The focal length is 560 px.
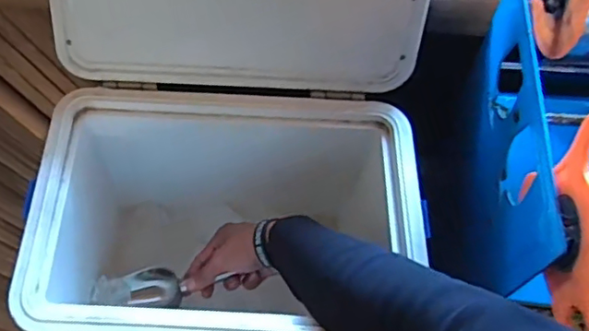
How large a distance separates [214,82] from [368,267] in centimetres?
25.7

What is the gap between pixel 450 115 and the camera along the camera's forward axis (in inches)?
26.62

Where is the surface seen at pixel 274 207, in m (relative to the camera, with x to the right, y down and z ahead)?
(-0.031, 0.057, 0.789)

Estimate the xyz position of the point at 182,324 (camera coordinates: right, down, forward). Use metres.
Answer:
(-0.101, 0.138, 0.501)

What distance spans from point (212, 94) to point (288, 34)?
103mm

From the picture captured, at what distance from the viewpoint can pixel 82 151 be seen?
58.3cm

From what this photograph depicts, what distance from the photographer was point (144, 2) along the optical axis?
1.757ft

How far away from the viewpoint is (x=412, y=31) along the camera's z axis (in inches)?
22.43

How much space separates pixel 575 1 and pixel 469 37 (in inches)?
5.91

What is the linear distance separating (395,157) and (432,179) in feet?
0.52

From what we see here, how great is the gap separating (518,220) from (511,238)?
0.02 m

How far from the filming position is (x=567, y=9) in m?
0.49

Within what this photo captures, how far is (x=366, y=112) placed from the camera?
60.6cm

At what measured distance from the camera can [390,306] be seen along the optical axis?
0.42m

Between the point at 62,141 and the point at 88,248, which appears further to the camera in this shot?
the point at 88,248

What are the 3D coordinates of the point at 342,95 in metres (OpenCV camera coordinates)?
(0.049, -0.076, 0.606)

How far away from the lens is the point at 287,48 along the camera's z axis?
57.5cm

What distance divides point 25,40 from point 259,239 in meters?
0.39

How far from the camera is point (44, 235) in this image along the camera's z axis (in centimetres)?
51.1
